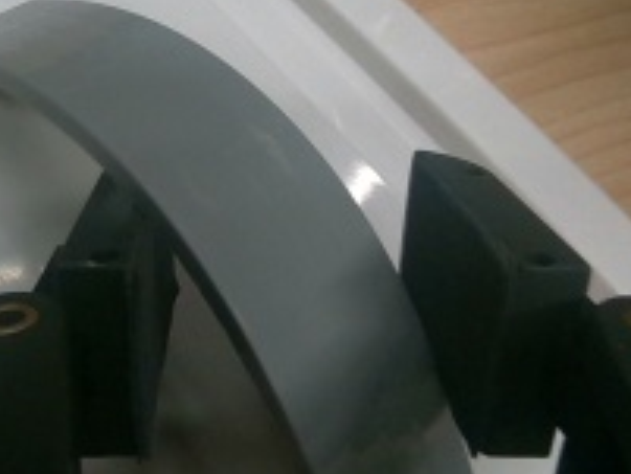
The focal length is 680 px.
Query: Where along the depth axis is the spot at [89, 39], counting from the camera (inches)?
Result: 3.4
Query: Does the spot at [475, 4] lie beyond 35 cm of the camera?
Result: No.
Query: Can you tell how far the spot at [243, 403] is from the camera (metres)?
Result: 0.102
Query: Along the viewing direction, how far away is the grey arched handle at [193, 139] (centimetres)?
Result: 7.8
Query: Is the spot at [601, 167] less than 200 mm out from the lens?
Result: Yes.
